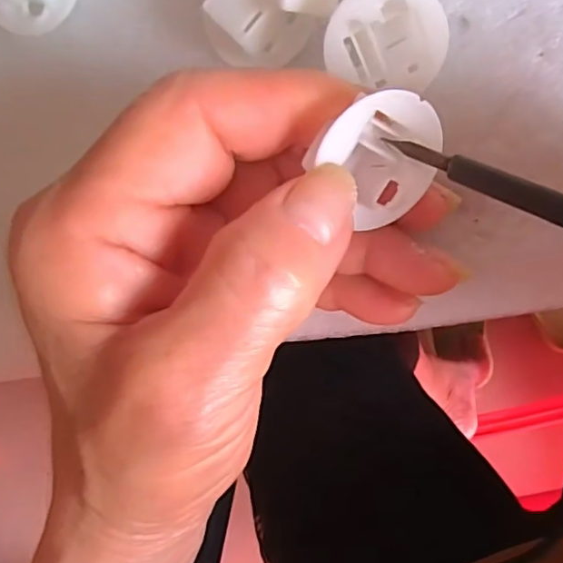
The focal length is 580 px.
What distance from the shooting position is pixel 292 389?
16.11 inches

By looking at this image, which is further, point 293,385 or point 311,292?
point 293,385

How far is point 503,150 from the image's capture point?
160 millimetres

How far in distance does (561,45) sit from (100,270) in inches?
5.32

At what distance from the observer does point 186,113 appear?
126 mm

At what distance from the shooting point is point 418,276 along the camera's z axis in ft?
0.487

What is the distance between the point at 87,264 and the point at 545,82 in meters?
0.129

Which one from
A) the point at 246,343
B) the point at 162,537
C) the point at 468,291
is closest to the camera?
the point at 246,343

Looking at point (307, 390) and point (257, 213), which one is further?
point (307, 390)

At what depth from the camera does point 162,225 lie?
129mm

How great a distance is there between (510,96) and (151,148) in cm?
10.0

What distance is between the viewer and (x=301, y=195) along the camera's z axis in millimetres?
124

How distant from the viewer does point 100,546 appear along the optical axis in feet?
0.474

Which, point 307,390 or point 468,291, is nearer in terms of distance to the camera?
point 468,291

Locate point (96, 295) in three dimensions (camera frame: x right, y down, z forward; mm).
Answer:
(-36, 4, 125)

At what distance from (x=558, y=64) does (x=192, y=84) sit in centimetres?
10.2

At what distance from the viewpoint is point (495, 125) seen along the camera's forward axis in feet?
0.529

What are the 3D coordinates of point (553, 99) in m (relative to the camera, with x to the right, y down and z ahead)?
(0.076, -0.051, 0.159)

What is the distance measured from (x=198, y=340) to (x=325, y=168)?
1.78 inches

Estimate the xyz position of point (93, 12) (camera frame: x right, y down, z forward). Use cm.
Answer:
(-5.7, -8.4, 20.8)

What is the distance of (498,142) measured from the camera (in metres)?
0.160

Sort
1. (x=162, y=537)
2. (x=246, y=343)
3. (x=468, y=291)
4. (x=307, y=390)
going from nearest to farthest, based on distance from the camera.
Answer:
(x=246, y=343) < (x=162, y=537) < (x=468, y=291) < (x=307, y=390)

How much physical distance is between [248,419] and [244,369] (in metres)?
0.016
